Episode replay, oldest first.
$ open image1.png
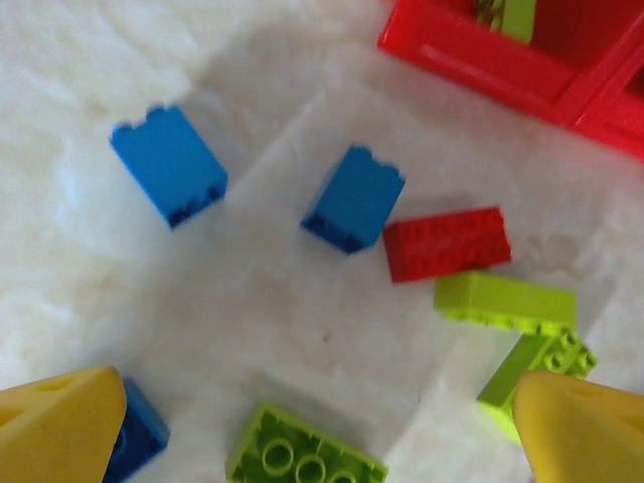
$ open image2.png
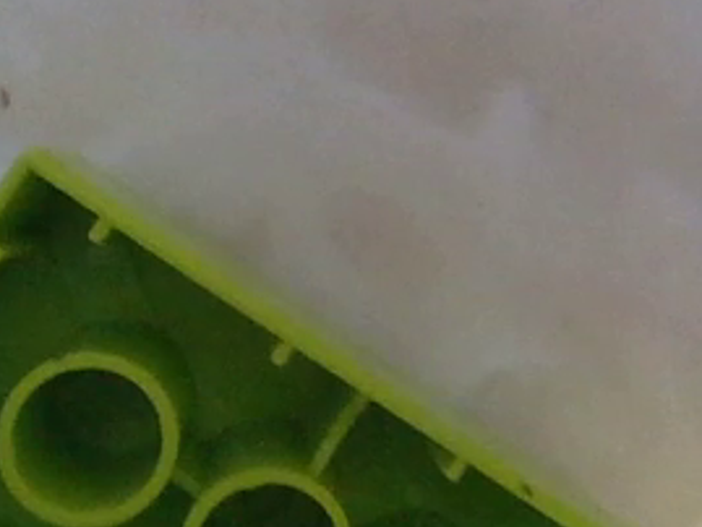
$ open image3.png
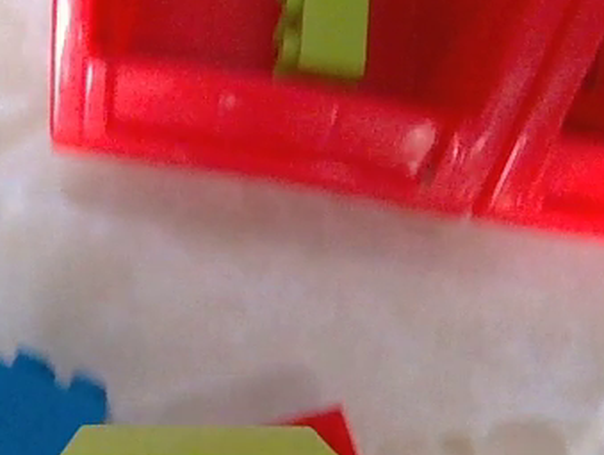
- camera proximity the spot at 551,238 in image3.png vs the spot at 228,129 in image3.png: the spot at 228,129 in image3.png
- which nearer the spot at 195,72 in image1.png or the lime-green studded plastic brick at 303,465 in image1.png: the lime-green studded plastic brick at 303,465 in image1.png
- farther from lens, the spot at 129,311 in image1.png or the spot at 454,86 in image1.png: the spot at 454,86 in image1.png
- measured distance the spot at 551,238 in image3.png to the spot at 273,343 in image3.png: 10.1 centimetres
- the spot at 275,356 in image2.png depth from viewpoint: 7.8 centimetres
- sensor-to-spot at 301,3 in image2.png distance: 9.8 centimetres
